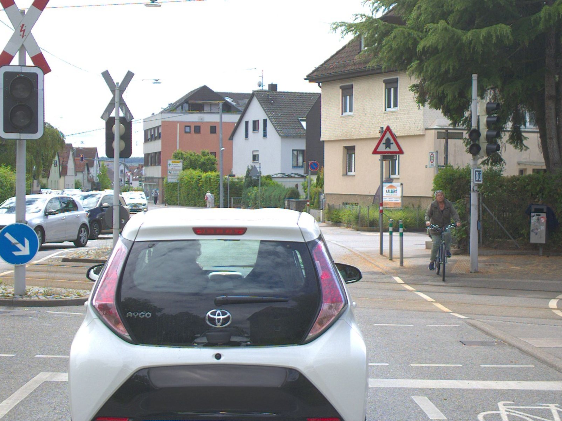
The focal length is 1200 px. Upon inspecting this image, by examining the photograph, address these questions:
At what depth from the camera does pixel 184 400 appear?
6.21 metres

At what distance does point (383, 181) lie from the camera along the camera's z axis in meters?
54.0

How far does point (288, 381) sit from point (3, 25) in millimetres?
11833

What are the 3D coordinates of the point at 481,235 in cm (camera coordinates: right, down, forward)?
(405, 50, 2446)

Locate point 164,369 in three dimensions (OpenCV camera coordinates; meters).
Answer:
(-0.59, 0.80, 6.11)

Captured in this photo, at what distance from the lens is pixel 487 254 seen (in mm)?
24516

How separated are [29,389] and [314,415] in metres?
4.09

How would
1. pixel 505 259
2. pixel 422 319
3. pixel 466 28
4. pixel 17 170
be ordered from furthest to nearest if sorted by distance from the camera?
1. pixel 17 170
2. pixel 505 259
3. pixel 466 28
4. pixel 422 319

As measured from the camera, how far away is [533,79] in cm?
2882

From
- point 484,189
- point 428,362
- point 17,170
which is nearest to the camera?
point 428,362

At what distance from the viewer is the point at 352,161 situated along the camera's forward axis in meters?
56.5

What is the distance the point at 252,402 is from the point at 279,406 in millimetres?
169

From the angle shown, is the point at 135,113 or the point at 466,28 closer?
the point at 466,28

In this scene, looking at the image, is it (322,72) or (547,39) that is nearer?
(547,39)

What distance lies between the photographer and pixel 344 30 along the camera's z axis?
1071 inches

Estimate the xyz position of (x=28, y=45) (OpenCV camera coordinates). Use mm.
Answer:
(-3525, -2292, 16730)

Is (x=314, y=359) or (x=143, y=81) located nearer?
(x=314, y=359)

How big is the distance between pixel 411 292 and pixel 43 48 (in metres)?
8.08

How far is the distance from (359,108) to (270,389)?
1972 inches

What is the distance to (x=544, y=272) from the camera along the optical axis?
81.7 ft

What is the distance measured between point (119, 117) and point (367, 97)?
2693 centimetres

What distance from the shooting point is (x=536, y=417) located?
8.74 metres

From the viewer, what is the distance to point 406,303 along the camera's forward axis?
19.1 metres
